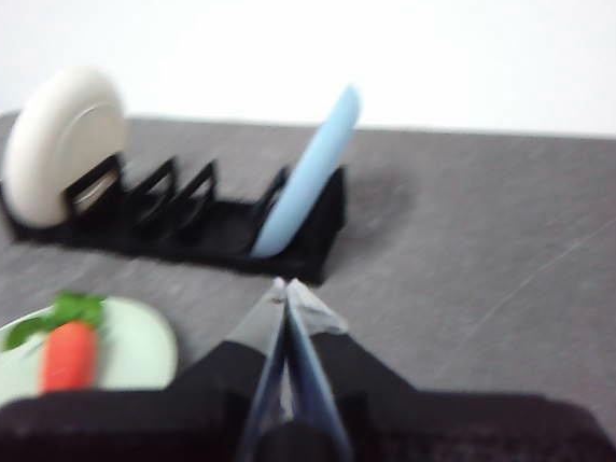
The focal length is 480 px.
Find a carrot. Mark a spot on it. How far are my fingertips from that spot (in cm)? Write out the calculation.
Where the fingertips would meet: at (287, 295), depth ≈ 13.4 cm
Carrot: at (69, 353), depth ≈ 39.8 cm
Forward = object depth - fingertip depth = 39.8 - 13.4 = 26.4 cm
Right of the fingertips ≈ -17.8 cm
Down from the fingertips ≈ 9.8 cm
Distance = √(forward² + right² + down²) = √(26.4² + (-17.8)² + 9.8²) = 33.3 cm
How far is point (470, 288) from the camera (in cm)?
47.0
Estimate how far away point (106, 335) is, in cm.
45.9
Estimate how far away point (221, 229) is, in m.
0.583
